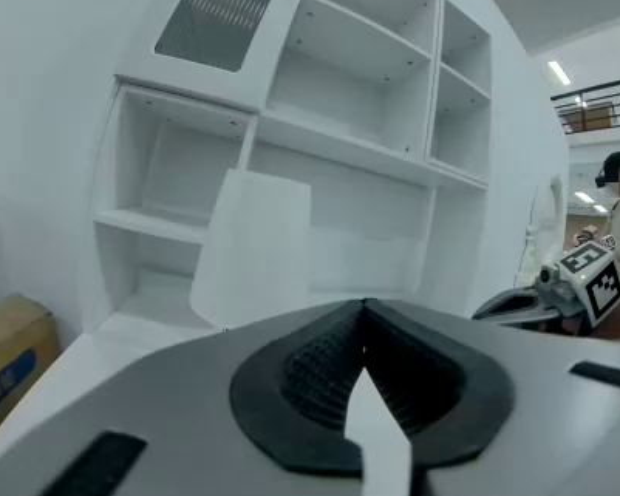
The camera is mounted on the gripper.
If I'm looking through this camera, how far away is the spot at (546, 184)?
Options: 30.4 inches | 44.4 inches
44.4 inches
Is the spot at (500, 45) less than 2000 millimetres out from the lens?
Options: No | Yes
Yes
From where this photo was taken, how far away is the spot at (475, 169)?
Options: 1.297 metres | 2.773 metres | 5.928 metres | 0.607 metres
0.607 metres
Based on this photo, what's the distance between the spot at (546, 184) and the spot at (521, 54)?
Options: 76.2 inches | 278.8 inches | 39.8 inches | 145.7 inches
39.8 inches
